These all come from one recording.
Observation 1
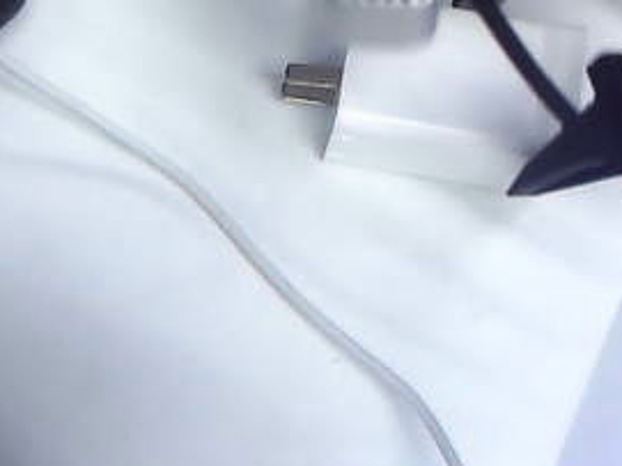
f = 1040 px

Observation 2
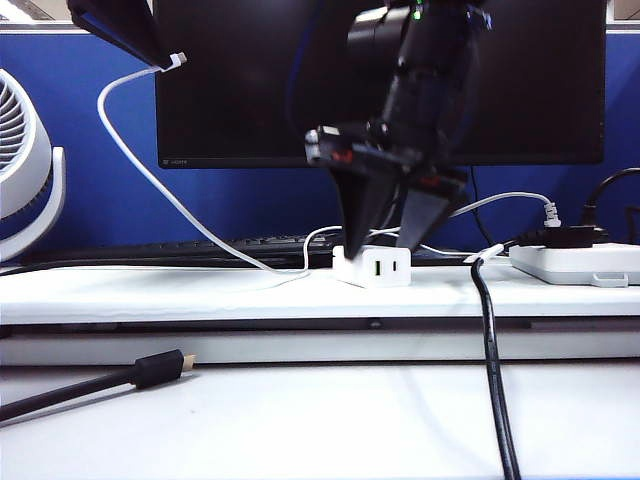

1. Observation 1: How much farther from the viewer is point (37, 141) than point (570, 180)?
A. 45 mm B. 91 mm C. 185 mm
A
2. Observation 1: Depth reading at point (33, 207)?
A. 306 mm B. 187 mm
A
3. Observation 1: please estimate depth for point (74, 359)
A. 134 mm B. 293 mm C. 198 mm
B
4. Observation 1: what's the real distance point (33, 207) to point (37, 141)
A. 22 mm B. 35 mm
A
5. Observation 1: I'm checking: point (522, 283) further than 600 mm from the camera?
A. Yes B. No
B
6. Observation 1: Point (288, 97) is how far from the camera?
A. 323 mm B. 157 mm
A
